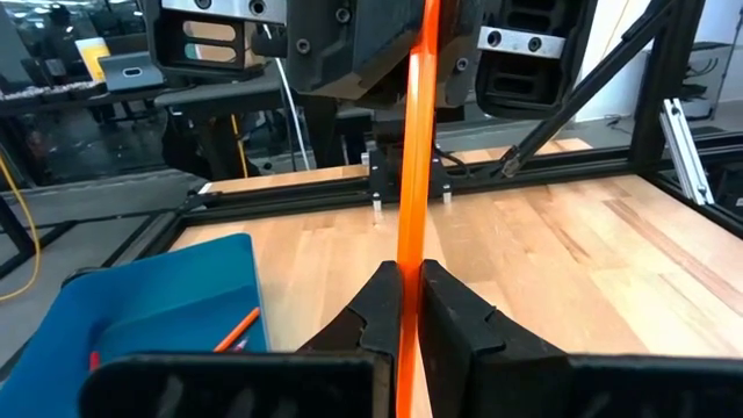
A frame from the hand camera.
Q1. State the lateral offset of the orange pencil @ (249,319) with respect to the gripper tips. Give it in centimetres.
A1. Estimate: 13.8 centimetres left.

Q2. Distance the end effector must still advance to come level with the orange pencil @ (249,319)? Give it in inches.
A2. Roughly 8.7 inches ahead of the tips.

